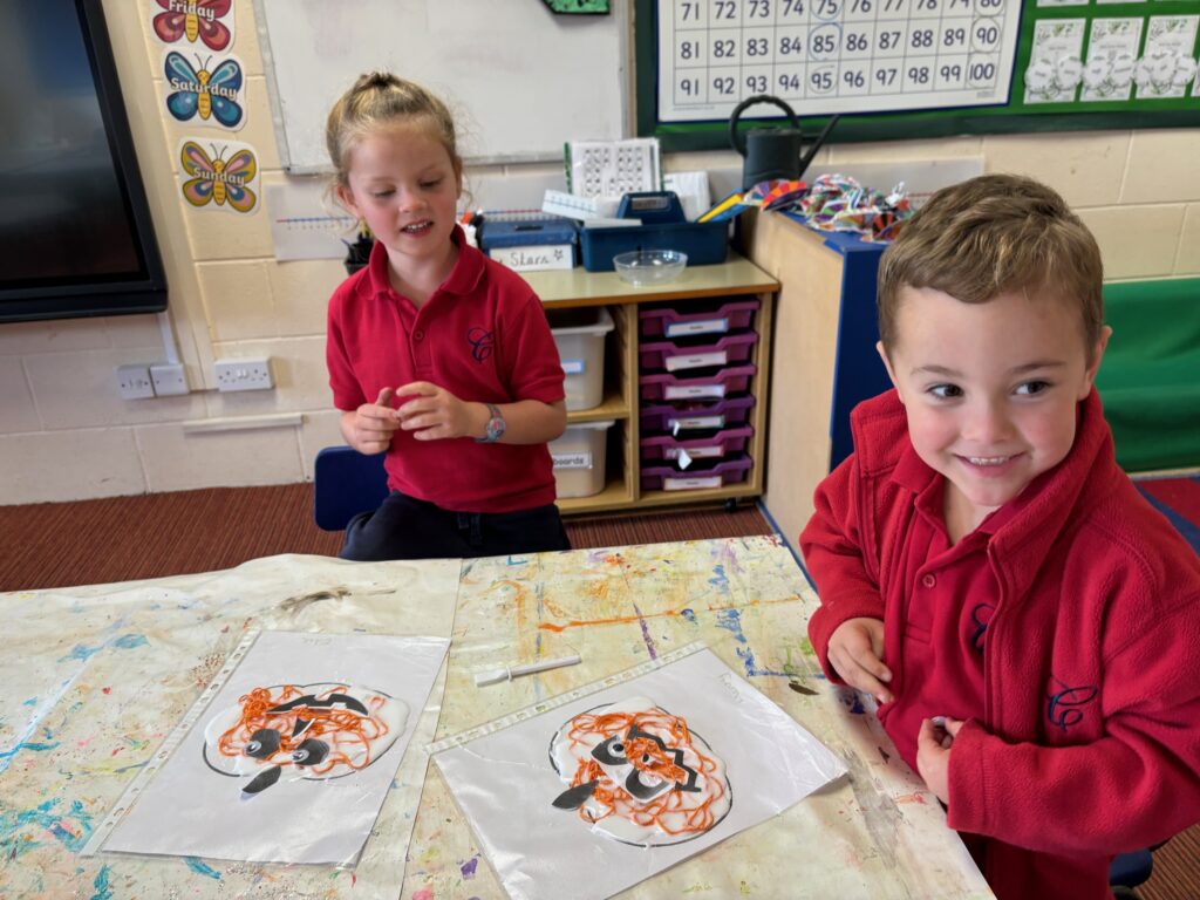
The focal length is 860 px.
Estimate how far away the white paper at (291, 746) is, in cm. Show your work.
Endpoints: (95, 848), (447, 640)
True size ≈ 35.0 cm
Size in pixels = √((447 − 95)² + (848 − 640)²) = 409 px
Depth = focal length × true size / size in pixels = 860 × 35.0 / 409 = 73.6 cm
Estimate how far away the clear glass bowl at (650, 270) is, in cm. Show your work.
Endpoints: (614, 271), (687, 264)
True size ≈ 19.1 cm
Size in pixels = √((687 − 614)² + (271 − 264)²) = 73 px
Depth = focal length × true size / size in pixels = 860 × 19.1 / 73 = 225.0 cm
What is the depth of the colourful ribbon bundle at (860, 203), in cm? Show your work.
Endpoints: (800, 198), (910, 215)
True size ≈ 25.3 cm
Size in pixels = √((910 − 800)² + (215 − 198)²) = 111 px
Depth = focal length × true size / size in pixels = 860 × 25.3 / 111 = 196.0 cm
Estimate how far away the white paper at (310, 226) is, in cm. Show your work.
Endpoints: (268, 221), (356, 222)
True size ≈ 24.8 cm
Size in pixels = √((356 − 268)² + (222 − 221)²) = 88 px
Depth = focal length × true size / size in pixels = 860 × 24.8 / 88 = 242.4 cm
